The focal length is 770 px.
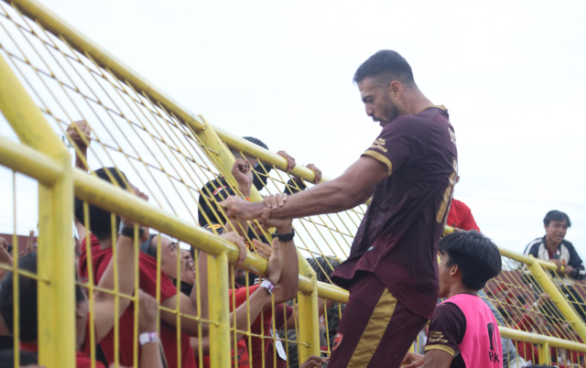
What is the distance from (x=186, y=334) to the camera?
3.03 meters

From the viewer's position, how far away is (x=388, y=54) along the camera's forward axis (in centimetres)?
408

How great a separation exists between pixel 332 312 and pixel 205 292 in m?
2.10

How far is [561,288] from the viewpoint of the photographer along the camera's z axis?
752cm

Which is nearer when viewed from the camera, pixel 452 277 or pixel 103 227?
pixel 103 227

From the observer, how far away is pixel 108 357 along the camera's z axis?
2.99m

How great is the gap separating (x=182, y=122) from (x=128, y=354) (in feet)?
5.35

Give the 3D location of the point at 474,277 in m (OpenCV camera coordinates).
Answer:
(1.00, 0.51, 4.25)

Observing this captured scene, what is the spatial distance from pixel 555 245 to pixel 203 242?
7.00 metres

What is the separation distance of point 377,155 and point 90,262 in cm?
163

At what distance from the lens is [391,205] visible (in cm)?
355

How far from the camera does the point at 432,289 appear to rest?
3473mm

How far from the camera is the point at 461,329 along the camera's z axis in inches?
154

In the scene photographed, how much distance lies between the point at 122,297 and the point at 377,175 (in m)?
1.46

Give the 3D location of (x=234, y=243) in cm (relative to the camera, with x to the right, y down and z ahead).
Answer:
(-23, 24, 310)

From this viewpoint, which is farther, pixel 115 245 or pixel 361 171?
pixel 361 171

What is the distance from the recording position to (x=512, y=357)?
214 inches

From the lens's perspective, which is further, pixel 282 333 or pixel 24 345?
pixel 282 333

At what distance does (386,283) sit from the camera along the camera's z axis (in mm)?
3379

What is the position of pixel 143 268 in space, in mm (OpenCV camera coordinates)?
(-577, 326, 2986)

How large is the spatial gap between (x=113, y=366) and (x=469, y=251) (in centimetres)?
246

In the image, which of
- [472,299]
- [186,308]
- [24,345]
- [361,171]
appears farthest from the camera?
[472,299]

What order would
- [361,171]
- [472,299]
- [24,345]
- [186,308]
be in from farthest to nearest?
1. [472,299]
2. [361,171]
3. [186,308]
4. [24,345]
